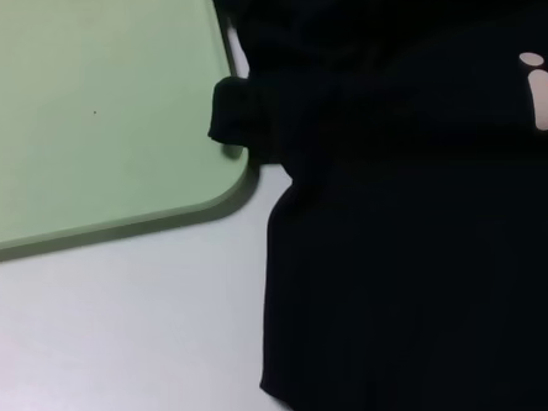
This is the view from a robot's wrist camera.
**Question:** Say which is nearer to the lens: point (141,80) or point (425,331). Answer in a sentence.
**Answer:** It looks like point (425,331) is nearer.

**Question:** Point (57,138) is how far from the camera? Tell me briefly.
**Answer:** Around 0.443 m.

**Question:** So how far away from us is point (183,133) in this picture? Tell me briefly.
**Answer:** Roughly 0.442 m from the viewpoint.

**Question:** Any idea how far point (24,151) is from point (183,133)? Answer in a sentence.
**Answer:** It's about 0.095 m.

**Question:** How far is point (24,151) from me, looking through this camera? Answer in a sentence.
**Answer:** It's roughly 0.439 m from the lens.

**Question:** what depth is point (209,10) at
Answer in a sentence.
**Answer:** It's 0.488 m away.

